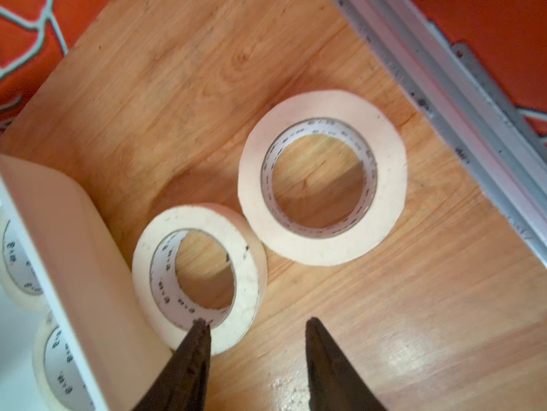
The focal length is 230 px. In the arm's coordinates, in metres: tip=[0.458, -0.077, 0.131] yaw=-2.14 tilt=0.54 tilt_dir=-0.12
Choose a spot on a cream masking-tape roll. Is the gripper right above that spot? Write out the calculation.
Cream masking-tape roll: at (335, 113)
Going straight down, the gripper lands at: (290, 264)
Offset right in the picture ~ 0.035 m
Offset up in the picture ~ 0.110 m
Picture right, in the arm's axes = (cos(yaw), sin(yaw)) = (cos(-2.14), sin(-2.14)) = (-0.539, -0.842)
Picture up, in the arm's axes = (-sin(yaw), cos(yaw)) = (0.842, -0.539)
Move = offset right * picture right + offset up * picture up = 0.035 * (-0.539, -0.842) + 0.110 * (0.842, -0.539) = (0.074, -0.089) m
Target = tip + move = (0.458, -0.077) + (0.074, -0.089) = (0.532, -0.166) m
Distance to move = sqrt(0.074**2 + (-0.089)**2) = 0.116 m
Lined up (within 0.02 m)? 0.116 >= 0.02, so no
